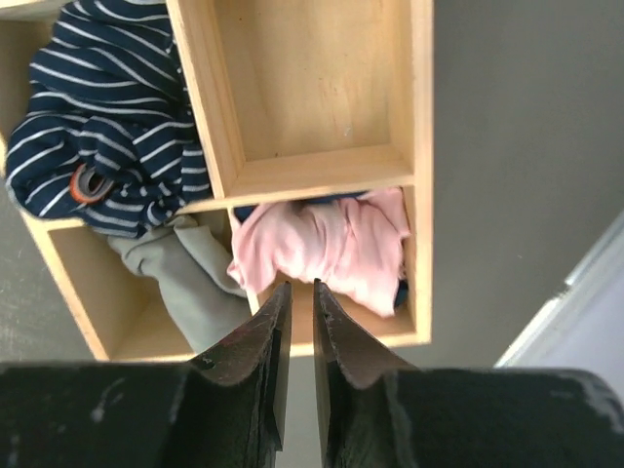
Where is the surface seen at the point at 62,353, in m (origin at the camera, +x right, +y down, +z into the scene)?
(-0.164, 0.077, 0.249)

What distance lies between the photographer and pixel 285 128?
17.9 centimetres

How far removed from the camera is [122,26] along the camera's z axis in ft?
0.40

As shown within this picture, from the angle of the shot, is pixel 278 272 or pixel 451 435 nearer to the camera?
pixel 451 435

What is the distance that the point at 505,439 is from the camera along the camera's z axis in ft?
0.10

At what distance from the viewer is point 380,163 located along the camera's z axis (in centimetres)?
15.6

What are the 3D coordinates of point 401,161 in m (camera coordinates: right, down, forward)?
(0.036, -0.031, 0.154)

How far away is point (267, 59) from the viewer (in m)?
0.17

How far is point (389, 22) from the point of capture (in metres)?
0.15

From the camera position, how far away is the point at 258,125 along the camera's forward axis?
179 mm

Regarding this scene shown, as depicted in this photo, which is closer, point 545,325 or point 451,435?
point 451,435

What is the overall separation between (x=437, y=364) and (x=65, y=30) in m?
0.26

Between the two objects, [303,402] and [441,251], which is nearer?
[441,251]

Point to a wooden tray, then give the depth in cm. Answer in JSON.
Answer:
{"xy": [421, 145], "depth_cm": 13.3}

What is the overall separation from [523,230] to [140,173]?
192mm

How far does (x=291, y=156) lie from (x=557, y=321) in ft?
0.64

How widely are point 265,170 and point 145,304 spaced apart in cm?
10.8

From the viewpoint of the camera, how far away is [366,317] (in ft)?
0.59
